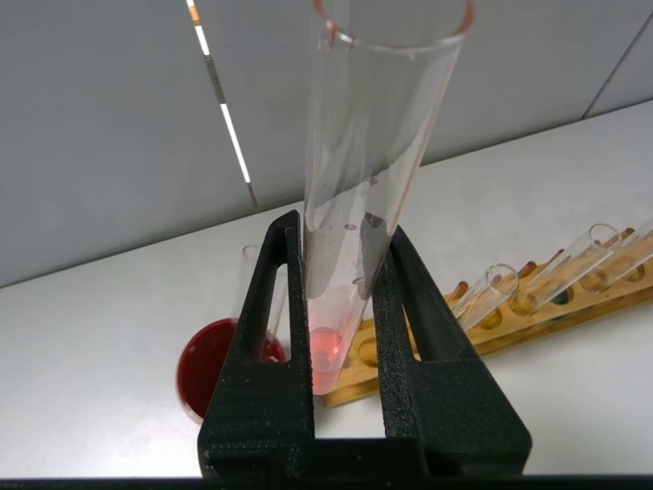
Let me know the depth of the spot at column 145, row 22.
284 millimetres or so.
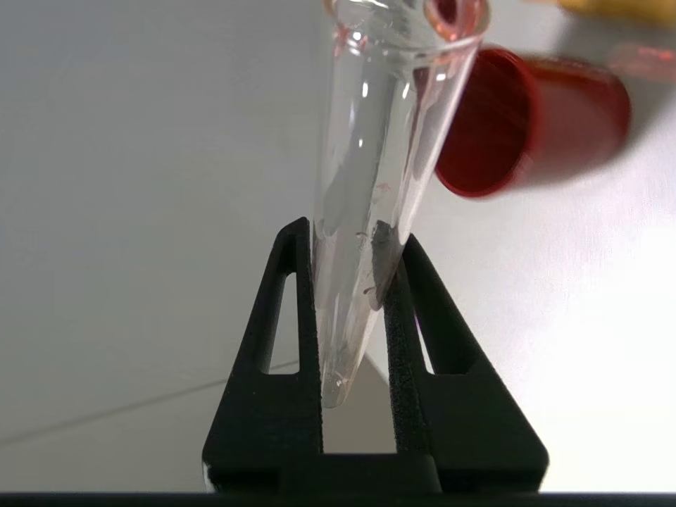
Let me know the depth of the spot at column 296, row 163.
443 millimetres or so.
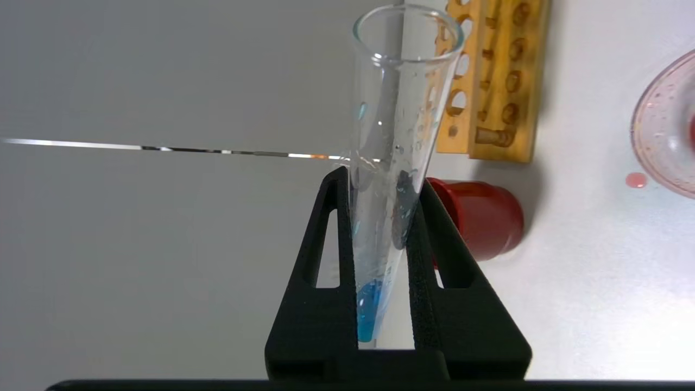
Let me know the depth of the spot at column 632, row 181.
253 millimetres or so.
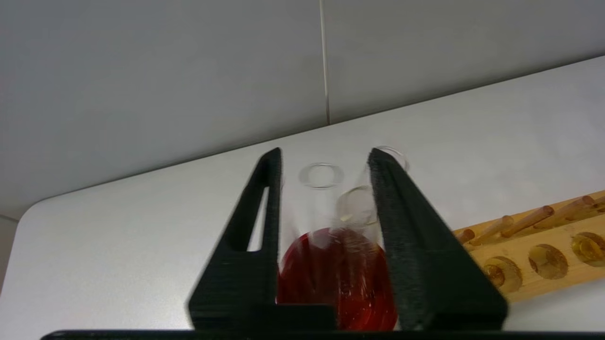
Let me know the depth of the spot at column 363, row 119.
360 millimetres or so.
